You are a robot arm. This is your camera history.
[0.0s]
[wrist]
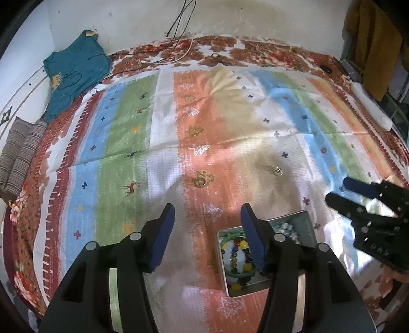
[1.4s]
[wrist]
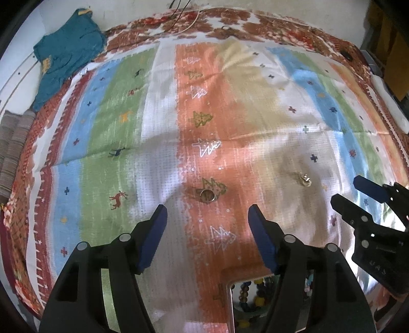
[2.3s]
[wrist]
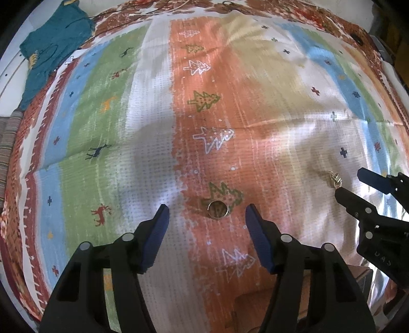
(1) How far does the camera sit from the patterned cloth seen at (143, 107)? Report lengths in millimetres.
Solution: 188
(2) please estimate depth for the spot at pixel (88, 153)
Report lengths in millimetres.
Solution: 163
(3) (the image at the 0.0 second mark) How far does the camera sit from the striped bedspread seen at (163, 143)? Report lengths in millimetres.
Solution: 335
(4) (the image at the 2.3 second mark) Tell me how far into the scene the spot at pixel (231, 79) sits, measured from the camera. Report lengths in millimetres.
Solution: 201
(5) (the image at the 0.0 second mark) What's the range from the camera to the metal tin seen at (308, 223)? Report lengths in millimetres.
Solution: 188
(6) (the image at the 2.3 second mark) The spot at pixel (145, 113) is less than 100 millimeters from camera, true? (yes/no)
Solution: No
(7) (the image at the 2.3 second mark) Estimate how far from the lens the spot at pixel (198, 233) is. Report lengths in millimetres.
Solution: 144
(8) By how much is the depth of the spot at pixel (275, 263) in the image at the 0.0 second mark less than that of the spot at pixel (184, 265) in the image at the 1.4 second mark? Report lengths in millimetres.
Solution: 109
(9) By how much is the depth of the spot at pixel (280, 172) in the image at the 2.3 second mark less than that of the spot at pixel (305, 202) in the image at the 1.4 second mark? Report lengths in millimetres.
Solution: 46
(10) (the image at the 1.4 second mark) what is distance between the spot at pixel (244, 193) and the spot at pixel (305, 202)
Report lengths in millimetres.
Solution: 103
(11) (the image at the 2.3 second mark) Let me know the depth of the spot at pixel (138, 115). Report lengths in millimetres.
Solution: 184
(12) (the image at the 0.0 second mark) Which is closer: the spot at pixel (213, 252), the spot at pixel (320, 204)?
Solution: spot at pixel (213, 252)
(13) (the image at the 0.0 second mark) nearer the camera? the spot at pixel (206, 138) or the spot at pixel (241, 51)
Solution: spot at pixel (206, 138)
